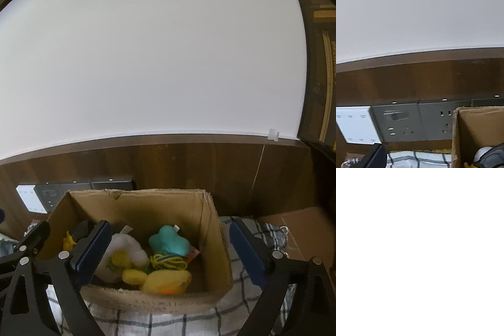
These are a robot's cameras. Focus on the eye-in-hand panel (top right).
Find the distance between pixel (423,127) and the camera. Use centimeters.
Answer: It's 31 cm away.
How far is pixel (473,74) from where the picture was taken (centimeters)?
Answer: 25 cm from the camera.
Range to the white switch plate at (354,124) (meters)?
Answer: 0.32 m.
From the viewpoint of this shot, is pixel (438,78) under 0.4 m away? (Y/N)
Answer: Y
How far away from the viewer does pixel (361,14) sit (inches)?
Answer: 11 in from the camera.
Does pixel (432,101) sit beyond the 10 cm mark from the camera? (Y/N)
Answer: Y
